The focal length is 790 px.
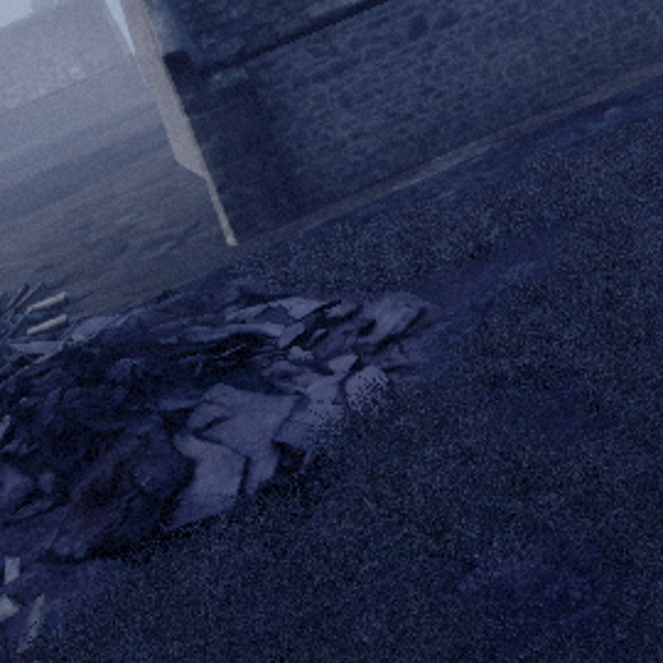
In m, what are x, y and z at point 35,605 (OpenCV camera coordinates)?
(-2.42, 2.24, 6.02)

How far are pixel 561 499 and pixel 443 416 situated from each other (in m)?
1.59

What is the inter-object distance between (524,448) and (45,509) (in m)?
4.49

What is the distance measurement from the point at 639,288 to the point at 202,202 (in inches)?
540

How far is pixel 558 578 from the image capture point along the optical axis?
473 cm

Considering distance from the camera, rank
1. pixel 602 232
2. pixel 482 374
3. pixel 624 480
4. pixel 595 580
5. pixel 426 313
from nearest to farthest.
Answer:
pixel 595 580 → pixel 624 480 → pixel 482 374 → pixel 602 232 → pixel 426 313

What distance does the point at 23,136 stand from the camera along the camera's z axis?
7106cm

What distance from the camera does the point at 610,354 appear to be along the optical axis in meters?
6.27

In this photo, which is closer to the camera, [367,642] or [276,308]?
[367,642]

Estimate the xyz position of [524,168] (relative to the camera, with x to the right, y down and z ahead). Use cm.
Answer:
(292, -238, 1277)

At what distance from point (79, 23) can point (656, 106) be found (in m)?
70.3

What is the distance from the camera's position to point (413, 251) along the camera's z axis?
408 inches

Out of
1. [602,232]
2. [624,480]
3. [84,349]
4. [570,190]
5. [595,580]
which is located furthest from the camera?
[570,190]

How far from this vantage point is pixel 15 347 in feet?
37.9

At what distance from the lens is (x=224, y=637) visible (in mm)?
4644

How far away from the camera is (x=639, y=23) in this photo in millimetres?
15731

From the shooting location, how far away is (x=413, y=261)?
9.84 m

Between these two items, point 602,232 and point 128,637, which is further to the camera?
point 602,232

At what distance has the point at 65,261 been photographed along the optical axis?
741 inches

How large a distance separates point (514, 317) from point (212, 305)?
5.18 meters

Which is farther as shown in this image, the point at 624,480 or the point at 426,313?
the point at 426,313

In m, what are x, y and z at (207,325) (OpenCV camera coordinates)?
(-1.62, -0.02, 10.21)

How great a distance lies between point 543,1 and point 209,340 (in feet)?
32.0
